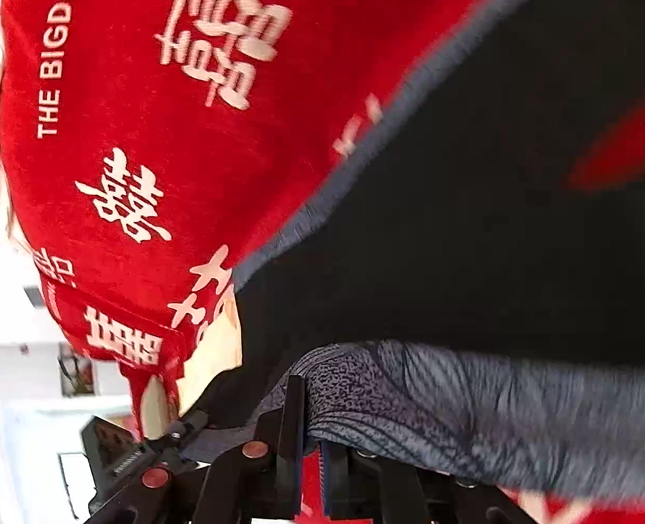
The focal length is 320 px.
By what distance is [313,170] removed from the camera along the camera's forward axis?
16.46 inches

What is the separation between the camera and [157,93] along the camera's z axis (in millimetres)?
336

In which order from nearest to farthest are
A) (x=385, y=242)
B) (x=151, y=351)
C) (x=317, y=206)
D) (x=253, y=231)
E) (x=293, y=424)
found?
(x=293, y=424) < (x=385, y=242) < (x=317, y=206) < (x=253, y=231) < (x=151, y=351)

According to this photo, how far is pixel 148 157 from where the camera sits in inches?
16.28

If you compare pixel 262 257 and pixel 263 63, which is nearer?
pixel 263 63

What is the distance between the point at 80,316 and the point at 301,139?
1.037m

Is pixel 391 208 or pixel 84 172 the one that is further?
pixel 84 172

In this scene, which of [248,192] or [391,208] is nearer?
[391,208]

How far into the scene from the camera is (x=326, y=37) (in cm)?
26.8

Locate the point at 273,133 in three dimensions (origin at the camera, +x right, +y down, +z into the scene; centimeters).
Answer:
(-5.8, -15.8, 37.6)

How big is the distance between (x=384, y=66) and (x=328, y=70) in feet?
0.190

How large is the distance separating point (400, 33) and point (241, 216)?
360mm

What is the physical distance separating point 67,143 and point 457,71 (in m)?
0.535

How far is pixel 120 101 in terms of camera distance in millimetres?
344

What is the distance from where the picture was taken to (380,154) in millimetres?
280

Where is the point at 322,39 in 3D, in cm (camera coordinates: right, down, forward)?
(0.3, -22.3, 27.0)

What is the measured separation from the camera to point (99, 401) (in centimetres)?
236.8

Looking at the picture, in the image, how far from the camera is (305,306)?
0.341 metres

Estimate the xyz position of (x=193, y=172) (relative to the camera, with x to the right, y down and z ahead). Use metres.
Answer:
(-0.182, -0.133, 0.433)

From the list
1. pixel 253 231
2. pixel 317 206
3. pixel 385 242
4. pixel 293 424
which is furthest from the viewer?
pixel 253 231

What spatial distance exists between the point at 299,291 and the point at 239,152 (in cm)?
19.9

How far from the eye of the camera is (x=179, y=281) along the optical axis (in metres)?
0.684
